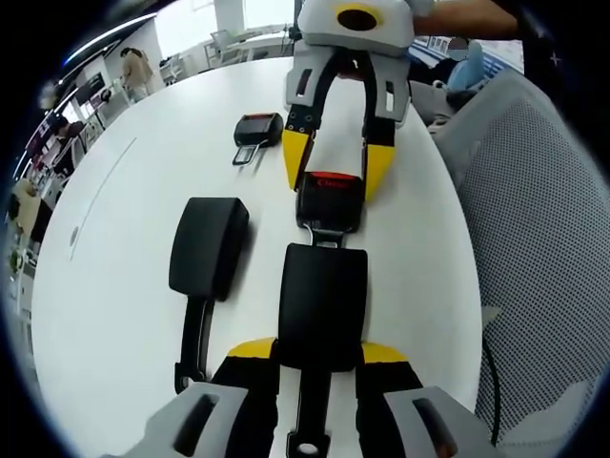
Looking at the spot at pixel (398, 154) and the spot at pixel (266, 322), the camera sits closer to the spot at pixel (266, 322).
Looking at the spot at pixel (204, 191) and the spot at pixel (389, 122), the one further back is the spot at pixel (204, 191).
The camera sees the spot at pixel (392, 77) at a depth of 11.3 cm.
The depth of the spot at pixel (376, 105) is 12.7 cm.
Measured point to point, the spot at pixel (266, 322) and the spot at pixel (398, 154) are 21.7 cm apart.
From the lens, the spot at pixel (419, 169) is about 19.3 cm away.
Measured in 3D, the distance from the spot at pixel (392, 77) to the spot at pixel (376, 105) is 3.2 cm.
